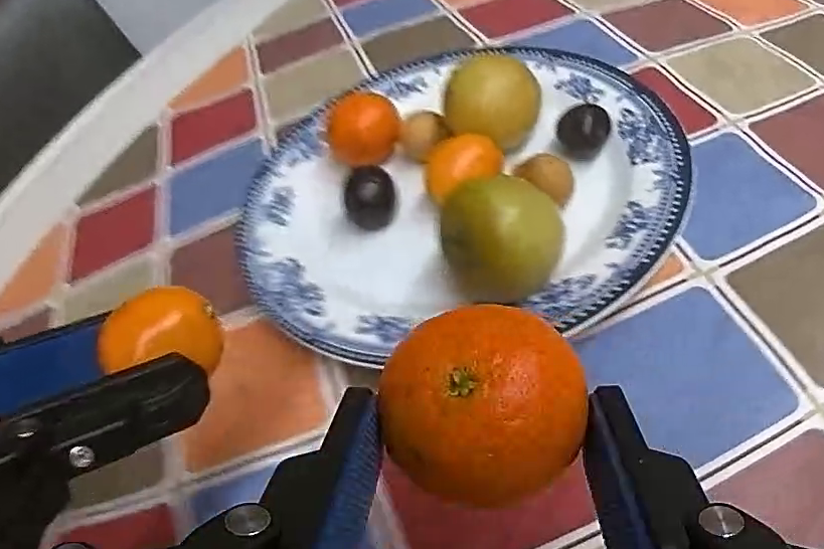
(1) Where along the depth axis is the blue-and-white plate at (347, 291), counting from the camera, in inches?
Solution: 10.3in.
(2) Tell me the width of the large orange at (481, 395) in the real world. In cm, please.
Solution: 3.9cm.
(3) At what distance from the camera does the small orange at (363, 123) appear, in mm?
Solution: 305mm.
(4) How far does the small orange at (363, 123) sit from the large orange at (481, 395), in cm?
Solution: 22.4cm.
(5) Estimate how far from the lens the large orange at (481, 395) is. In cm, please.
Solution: 10.6cm.
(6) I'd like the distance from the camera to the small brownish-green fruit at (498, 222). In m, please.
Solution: 0.220m.
